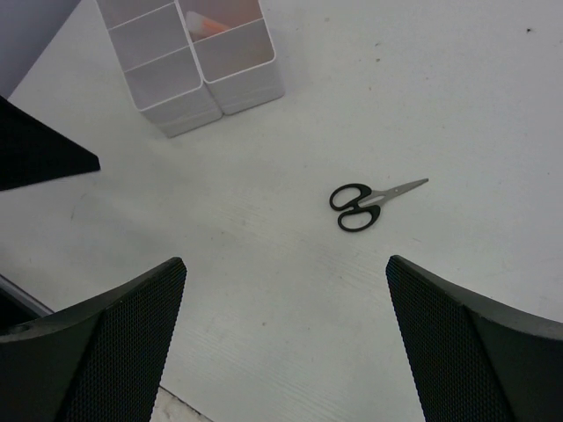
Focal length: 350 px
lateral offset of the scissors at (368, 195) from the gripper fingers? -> 9.5 cm right
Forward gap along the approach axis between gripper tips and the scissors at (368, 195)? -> 19.9 cm
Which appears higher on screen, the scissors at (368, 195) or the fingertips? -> the scissors at (368, 195)
